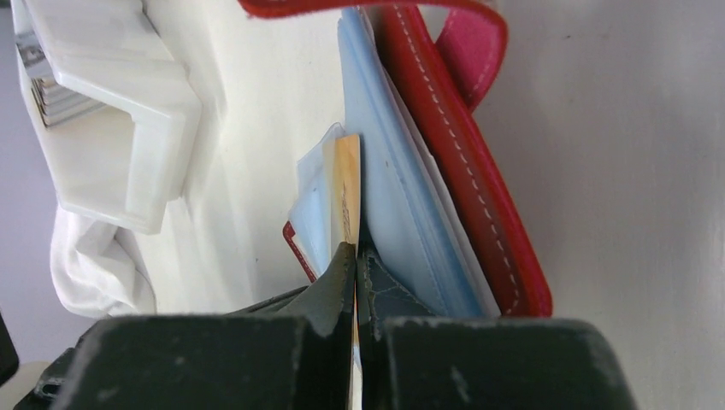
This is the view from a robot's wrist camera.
Point column 41, row 209 closer than 40 cm to the lens?

No.

Along the viewing direction, how far away is point column 362, row 147, in cm? Leave out the unit.

12.5

How far away does point column 315, row 311 sit from the point where this was shot, in cm? Leave out the unit.

7.9

please estimate depth for point column 332, row 114
In cm, please. Leave out the unit.

17.1

In this picture, how far from the camera is point column 243, row 354, in cm? Leave out the unit.

3.2

At what distance from the camera does point column 340, row 298 appear, in cm? Leave out the unit.

8.7

Report the depth value at point column 629, row 78. In cm, please. Leave out the unit.

9.4

